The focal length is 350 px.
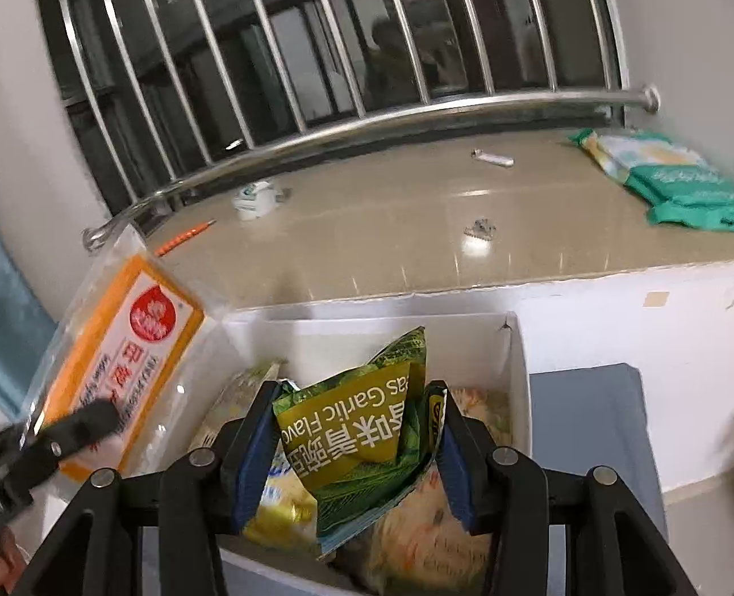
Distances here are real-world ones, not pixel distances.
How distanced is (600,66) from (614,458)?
75.5cm

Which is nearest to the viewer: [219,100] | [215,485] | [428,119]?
[215,485]

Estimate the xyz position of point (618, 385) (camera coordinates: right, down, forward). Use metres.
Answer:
(0.260, 0.088, 0.284)

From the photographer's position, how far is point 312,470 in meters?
0.096

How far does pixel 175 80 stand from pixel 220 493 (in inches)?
33.28

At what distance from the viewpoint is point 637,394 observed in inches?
10.58

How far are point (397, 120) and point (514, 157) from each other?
227 mm

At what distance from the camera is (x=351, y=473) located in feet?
0.313

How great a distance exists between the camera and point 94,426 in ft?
0.413

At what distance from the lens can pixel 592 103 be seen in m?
0.495

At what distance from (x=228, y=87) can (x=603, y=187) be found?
0.709m

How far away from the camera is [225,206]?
2.383ft

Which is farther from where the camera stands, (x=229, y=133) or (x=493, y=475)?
(x=229, y=133)

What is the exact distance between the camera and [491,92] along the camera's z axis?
0.536 meters

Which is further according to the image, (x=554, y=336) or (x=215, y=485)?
(x=554, y=336)

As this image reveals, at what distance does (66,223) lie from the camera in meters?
0.541

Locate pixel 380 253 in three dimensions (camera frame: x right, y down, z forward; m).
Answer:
(0.014, -0.047, 0.368)

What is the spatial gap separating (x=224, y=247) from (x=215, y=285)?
0.408ft

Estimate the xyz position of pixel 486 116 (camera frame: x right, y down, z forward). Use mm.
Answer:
(261, -389, 648)

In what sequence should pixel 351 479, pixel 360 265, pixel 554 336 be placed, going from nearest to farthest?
pixel 351 479, pixel 554 336, pixel 360 265

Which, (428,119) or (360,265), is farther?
(428,119)

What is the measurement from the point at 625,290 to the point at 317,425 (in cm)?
29.8

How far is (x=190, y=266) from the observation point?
497 millimetres
